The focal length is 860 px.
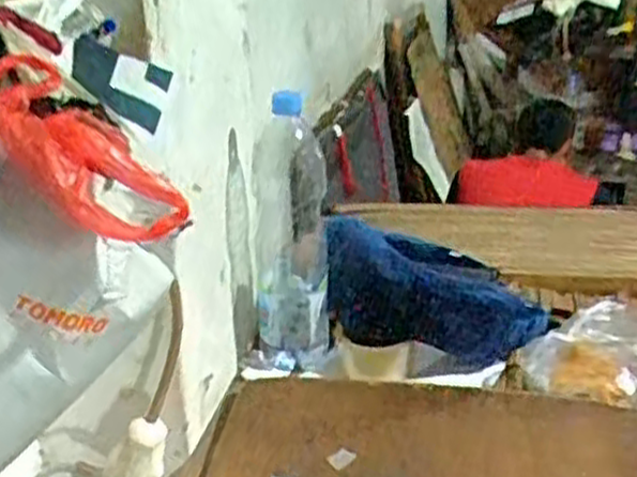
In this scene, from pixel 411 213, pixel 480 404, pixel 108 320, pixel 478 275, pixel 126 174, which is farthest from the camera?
pixel 411 213

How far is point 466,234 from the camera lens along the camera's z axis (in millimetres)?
1408

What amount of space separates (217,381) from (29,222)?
574 mm

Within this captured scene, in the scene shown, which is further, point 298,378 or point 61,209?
point 298,378

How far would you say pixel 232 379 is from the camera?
3.365 feet

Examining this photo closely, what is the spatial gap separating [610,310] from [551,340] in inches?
3.64

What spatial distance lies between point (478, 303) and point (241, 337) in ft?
0.962

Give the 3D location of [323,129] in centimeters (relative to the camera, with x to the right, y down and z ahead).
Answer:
(1.3, -27.1, 213.1)

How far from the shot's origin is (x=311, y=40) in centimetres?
215.9

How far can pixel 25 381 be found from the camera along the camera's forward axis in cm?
48.0

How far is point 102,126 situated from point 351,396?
0.590m

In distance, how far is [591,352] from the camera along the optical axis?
3.237 feet

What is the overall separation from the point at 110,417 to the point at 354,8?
203.4 centimetres

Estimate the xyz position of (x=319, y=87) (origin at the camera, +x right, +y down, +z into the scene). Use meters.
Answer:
(0.003, -0.424, 2.395)

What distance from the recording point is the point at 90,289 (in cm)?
46.3

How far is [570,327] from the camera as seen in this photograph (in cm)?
102.2

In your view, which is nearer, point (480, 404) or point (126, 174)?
point (126, 174)

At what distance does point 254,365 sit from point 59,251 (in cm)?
64.4

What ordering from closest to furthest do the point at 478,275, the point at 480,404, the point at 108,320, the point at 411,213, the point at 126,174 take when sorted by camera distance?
the point at 126,174
the point at 108,320
the point at 480,404
the point at 478,275
the point at 411,213

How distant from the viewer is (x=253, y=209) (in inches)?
41.04

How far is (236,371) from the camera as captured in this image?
104.2 cm

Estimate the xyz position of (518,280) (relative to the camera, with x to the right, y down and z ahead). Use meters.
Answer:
(0.291, 0.061, 1.239)

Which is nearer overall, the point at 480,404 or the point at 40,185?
the point at 40,185
